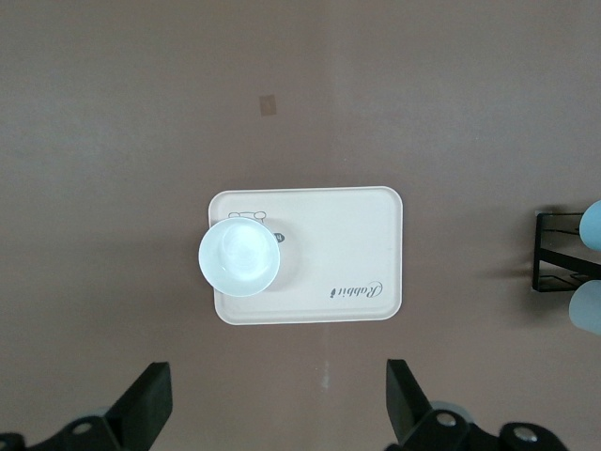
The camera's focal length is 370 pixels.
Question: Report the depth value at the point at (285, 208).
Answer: Estimated at 57.8 cm.

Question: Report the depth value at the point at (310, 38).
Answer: Estimated at 54.1 cm.

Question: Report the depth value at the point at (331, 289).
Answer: Estimated at 59.9 cm.

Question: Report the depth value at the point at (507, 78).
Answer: Estimated at 55.4 cm.

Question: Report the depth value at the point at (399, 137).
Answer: Estimated at 56.5 cm.

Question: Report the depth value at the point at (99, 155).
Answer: Estimated at 56.3 cm.

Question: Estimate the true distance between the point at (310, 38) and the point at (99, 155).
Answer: About 37.1 cm, straight-line.

